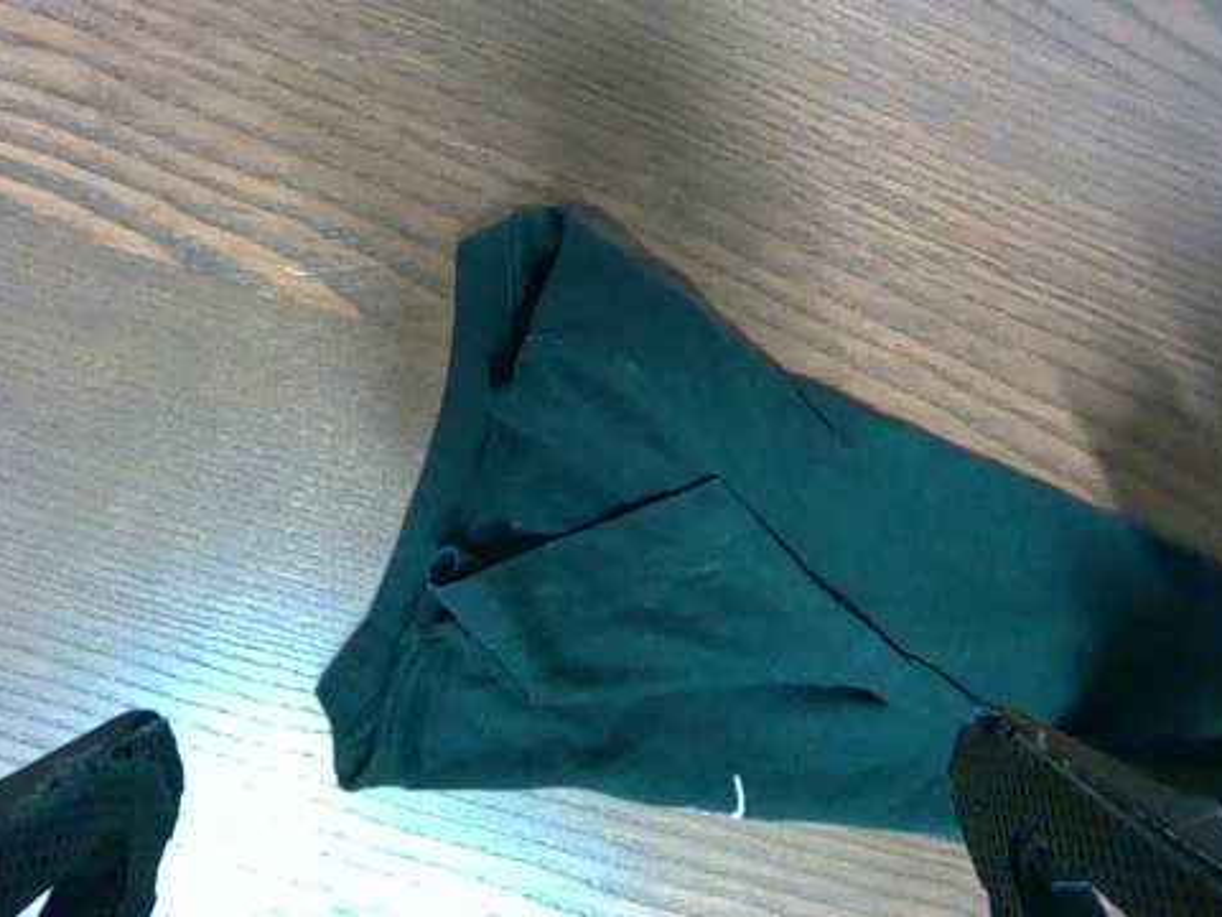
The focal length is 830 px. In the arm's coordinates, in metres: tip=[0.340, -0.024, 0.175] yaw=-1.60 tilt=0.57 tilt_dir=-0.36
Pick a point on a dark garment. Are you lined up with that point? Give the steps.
Dark garment: pixel (724, 587)
Going straight down, the gripper lands at: (451, 605)
Offset right in the picture ~ 0.095 m
Offset up in the picture ~ 0.007 m
Picture right, in the arm's axes = (cos(yaw), sin(yaw)) = (cos(-1.60), sin(-1.60)) = (-0.029, -1.000)
Picture up, in the arm's axes = (-sin(yaw), cos(yaw)) = (1.000, -0.029)
Move = offset right * picture right + offset up * picture up = 0.095 * (-0.029, -1.000) + 0.007 * (1.000, -0.029) = (0.004, -0.095) m
Target = tip + move = (0.340, -0.024) + (0.004, -0.095) = (0.344, -0.119) m
Distance to move = sqrt(0.004**2 + (-0.095)**2) = 0.095 m
Lined up (within 0.02 m)? 0.095 >= 0.02, so no
